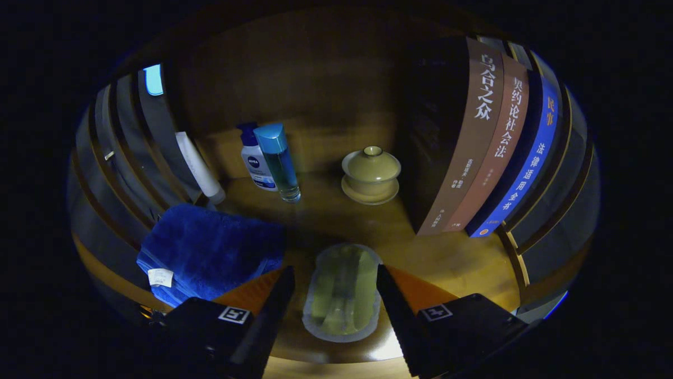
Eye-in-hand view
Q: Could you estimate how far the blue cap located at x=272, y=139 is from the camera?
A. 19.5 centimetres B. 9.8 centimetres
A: A
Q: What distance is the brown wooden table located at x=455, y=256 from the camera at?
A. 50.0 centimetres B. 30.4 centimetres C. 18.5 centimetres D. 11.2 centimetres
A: C
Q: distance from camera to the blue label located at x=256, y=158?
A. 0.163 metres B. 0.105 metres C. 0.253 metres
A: C
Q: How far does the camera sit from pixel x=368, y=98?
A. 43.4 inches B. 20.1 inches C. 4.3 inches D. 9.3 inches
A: D
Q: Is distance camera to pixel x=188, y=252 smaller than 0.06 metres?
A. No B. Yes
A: A
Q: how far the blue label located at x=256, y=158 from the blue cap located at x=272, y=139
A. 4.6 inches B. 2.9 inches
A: B
